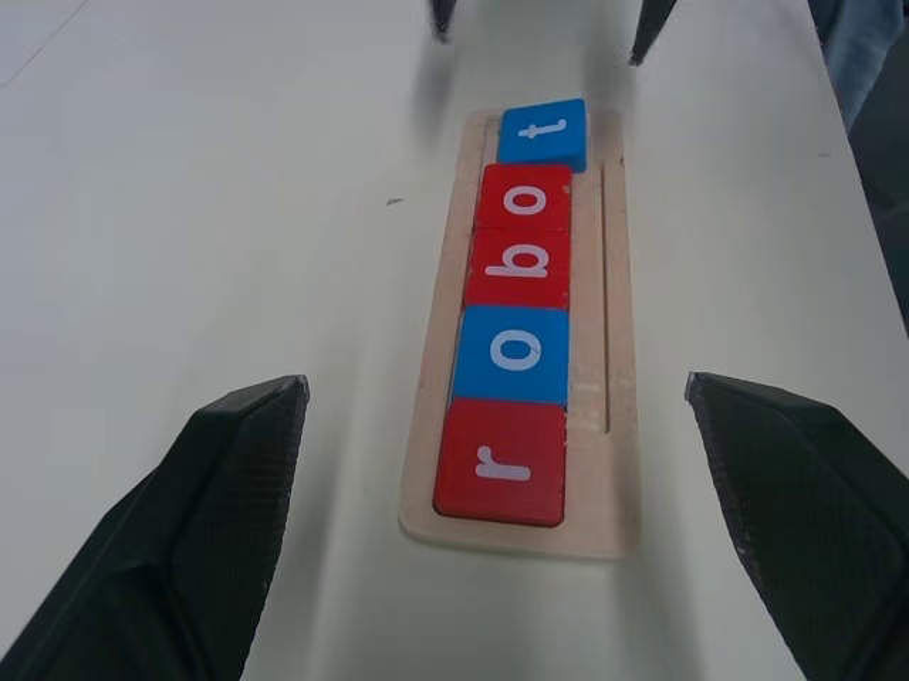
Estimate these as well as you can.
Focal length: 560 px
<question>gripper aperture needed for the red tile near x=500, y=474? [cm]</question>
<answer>3.1 cm or so.</answer>
